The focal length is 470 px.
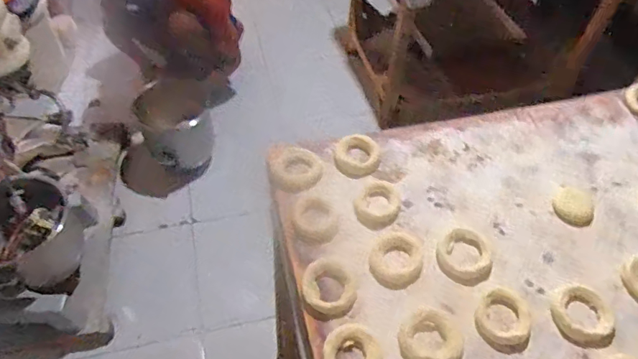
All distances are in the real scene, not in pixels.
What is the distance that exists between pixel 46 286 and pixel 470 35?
71.14 inches

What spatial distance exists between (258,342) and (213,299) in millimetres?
342

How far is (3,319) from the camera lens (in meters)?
1.268

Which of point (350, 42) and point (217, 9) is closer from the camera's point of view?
point (217, 9)

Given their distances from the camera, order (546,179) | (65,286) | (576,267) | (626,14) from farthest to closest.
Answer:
(626,14) → (65,286) → (546,179) → (576,267)

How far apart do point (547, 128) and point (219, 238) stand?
4.122 ft

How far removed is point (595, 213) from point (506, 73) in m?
1.587

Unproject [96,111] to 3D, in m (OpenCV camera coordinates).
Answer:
(-0.996, -0.304, 2.089)

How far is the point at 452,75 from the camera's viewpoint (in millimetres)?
2032

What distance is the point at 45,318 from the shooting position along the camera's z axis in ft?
4.369

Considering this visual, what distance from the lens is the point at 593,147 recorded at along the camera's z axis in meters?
0.664

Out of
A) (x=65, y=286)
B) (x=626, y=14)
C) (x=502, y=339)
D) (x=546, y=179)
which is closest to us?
(x=502, y=339)

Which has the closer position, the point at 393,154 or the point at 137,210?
the point at 393,154

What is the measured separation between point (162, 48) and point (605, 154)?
159.4 cm

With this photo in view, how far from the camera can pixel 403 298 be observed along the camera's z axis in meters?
0.521

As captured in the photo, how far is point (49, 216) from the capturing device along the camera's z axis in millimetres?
1368

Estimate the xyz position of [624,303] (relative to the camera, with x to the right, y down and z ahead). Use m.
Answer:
(0.340, 0.138, 0.519)

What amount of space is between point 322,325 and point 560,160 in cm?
40.6

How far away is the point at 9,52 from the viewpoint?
49.19 inches

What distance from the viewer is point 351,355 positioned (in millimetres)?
480

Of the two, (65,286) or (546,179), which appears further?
(65,286)

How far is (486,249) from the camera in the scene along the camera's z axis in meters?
0.553

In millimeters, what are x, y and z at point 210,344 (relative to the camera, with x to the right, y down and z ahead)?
(-323, 492, 1392)
